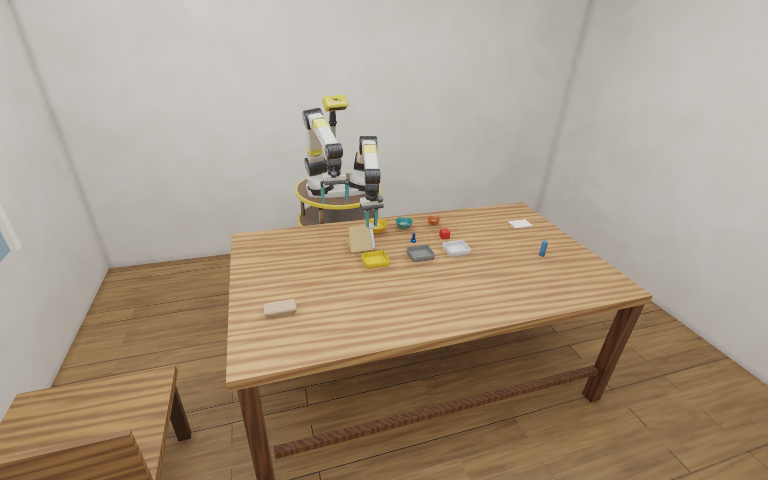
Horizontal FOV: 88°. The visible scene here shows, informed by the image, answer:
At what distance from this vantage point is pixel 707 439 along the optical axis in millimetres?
2166

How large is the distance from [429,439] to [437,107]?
262.3cm

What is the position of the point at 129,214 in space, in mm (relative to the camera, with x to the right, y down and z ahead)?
(-2023, -203, 3159)

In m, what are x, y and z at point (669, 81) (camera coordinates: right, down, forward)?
(2.060, -1.144, 2.868)

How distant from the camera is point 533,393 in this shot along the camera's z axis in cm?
238.6

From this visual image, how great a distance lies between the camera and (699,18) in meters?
2.630

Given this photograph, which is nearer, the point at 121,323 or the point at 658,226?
the point at 121,323

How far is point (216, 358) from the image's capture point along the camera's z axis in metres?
2.528

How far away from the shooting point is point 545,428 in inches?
86.09

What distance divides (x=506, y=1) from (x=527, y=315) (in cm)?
269.3

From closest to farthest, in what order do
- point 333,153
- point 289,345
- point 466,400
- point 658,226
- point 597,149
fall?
point 289,345 → point 333,153 → point 466,400 → point 658,226 → point 597,149

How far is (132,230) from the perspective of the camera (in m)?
3.227

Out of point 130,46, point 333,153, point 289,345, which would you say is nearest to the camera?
point 289,345

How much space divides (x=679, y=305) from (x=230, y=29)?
3.834m

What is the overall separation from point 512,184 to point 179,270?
3.273m

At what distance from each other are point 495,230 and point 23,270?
106.79 inches

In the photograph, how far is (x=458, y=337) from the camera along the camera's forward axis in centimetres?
169.0

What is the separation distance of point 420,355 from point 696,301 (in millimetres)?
2057

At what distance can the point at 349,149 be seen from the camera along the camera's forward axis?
135.25 inches

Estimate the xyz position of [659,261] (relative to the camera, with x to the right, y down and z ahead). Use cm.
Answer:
(215.4, 16.8, 310.8)

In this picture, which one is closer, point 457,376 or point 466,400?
point 466,400

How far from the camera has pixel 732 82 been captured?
2.494 meters

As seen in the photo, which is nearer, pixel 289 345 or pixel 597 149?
pixel 289 345
